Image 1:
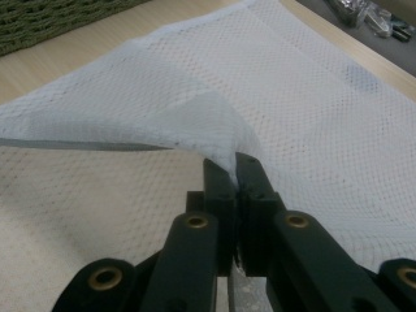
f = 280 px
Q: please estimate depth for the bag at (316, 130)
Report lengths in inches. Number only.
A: 11.4
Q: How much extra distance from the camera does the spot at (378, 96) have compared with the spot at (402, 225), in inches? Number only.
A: 4.0
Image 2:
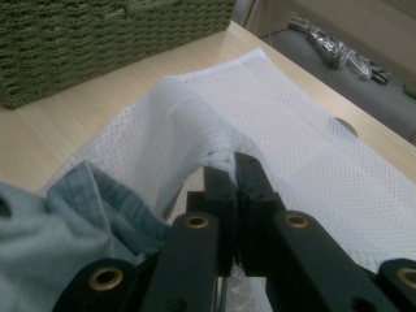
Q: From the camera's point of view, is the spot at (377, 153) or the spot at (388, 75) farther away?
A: spot at (388, 75)
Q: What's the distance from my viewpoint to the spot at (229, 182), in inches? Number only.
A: 3.5
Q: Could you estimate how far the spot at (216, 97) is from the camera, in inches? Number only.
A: 14.5
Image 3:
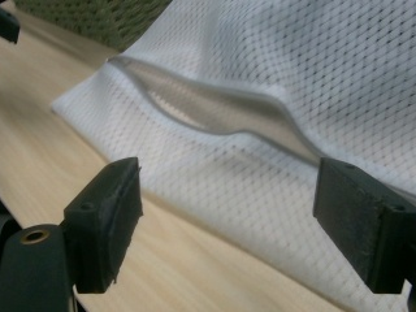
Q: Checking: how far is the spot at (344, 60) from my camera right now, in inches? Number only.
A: 7.9
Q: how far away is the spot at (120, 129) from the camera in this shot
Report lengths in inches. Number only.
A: 9.3
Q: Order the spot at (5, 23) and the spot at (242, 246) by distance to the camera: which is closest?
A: spot at (242, 246)
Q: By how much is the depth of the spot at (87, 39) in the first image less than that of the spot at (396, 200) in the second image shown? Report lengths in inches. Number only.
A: 2.0
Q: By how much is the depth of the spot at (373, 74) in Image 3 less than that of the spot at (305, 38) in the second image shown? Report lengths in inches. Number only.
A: 76.9
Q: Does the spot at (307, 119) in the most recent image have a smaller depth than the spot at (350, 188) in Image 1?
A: yep
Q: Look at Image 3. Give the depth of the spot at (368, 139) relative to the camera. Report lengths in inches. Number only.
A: 7.9
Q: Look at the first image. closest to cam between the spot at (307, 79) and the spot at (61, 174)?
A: spot at (61, 174)
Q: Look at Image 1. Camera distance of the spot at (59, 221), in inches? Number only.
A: 7.3
